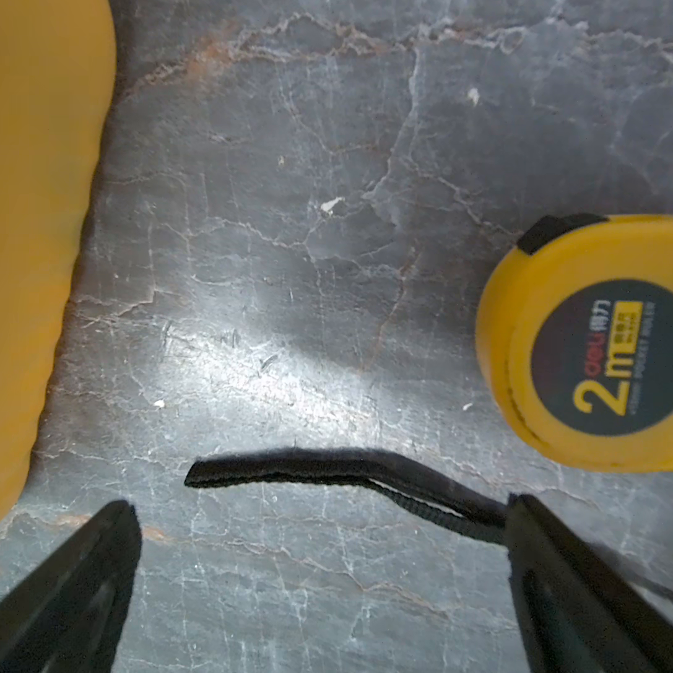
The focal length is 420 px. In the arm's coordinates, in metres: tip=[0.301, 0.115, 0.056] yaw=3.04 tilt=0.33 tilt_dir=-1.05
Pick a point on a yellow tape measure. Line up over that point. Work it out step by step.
Yellow tape measure: pixel (620, 335)
Going straight down, the gripper lands at: (349, 427)
Error right in the image ~ 0.065 m
Error up in the image ~ 0.043 m
Image right, in the arm's axes = (cos(yaw), sin(yaw)) = (cos(3.04), sin(3.04)) = (-0.995, 0.101)
Image up, in the arm's axes = (-sin(yaw), cos(yaw)) = (-0.101, -0.995)
Move = error right * image right + error up * image up = 0.065 * (-0.995, 0.101) + 0.043 * (-0.101, -0.995) = (-0.069, -0.036) m
New position = tip + move = (0.301, 0.115) + (-0.069, -0.036) = (0.232, 0.079) m
Length of the move = sqrt((-0.069)**2 + (-0.036)**2) = 0.078 m
Lined up before the move (within 0.02 m)? 0.078 >= 0.02, so no
